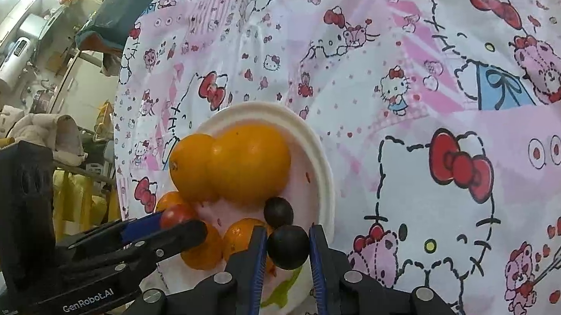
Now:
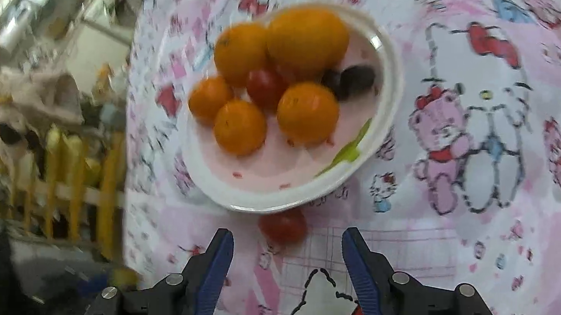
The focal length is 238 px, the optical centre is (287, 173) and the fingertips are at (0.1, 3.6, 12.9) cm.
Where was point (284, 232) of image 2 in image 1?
out of view
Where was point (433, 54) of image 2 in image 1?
[381, 184]
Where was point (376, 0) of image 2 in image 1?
[330, 91]
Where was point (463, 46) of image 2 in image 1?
[421, 168]
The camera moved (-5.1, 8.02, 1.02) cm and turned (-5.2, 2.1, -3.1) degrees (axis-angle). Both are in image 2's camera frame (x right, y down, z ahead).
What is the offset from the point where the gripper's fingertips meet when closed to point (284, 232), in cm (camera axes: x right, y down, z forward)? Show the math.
In image 1: out of view, so can't triangulate
Estimated depth ≈ 14.9 cm
Right of the camera = (x - centre x) × depth / focal length = (284 - 287) × 14.9 / 238 = -0.2 cm
Down from the camera = (y - centre y) × depth / focal length = (232 - 173) × 14.9 / 238 = 3.7 cm
Offset = (right, down, depth) - fingertips = (-0.2, 3.7, 14.9) - (0.1, 3.6, 12.9) = (-0.3, 0.1, 2.0) cm
Would closing now pinch that exact spot? no
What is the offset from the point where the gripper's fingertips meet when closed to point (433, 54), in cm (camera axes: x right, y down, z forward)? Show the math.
In image 1: (381, 184)
Lens distortion: too large to triangulate
Estimated depth ≈ 12.8 cm
Right of the camera ≈ 10.3 cm
Down from the camera ≈ -8.4 cm
Offset = (right, down, depth) - fingertips = (10.3, -8.4, 12.8) - (0.1, 3.6, 12.9) = (10.2, -12.0, -0.1) cm
Would closing now pinch that exact spot? no
